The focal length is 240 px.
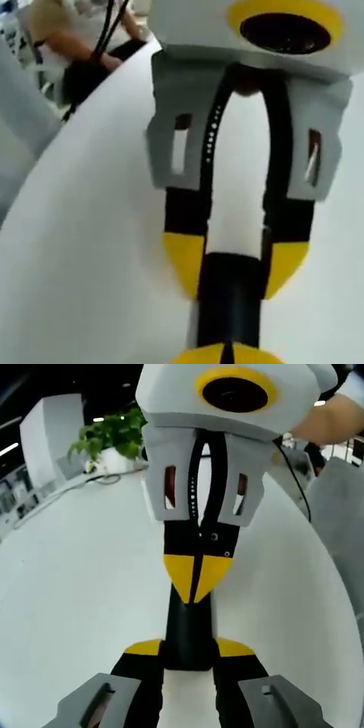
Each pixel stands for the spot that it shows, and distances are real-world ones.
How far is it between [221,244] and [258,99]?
0.195 metres

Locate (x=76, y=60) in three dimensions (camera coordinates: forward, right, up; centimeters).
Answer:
(77.2, -41.7, 48.3)

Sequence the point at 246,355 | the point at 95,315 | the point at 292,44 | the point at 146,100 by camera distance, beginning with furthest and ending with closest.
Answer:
the point at 146,100
the point at 95,315
the point at 246,355
the point at 292,44

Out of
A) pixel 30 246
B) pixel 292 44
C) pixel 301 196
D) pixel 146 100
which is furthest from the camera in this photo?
pixel 146 100

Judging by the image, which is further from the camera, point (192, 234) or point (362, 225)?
point (362, 225)

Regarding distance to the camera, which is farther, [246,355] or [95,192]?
[95,192]

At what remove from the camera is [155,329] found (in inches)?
5.04

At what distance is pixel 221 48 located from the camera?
0.077m

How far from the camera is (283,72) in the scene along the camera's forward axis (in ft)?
0.295

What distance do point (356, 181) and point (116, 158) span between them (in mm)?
239

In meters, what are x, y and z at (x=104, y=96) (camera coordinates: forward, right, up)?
(0.276, -0.100, 0.109)

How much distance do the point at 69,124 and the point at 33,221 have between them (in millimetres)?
121

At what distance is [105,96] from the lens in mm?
277

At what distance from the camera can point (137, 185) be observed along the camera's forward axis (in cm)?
19.3

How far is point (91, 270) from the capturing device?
0.500 feet

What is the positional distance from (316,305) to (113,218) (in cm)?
16.4

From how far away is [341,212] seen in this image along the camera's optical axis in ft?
0.578

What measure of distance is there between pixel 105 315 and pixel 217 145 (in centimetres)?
17.0

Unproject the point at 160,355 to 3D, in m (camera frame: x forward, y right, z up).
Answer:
(0.118, -0.018, -0.105)

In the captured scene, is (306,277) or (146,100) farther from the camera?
(146,100)

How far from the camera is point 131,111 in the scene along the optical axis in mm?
254

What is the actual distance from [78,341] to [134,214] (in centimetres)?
10.1

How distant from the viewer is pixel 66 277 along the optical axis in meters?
0.149
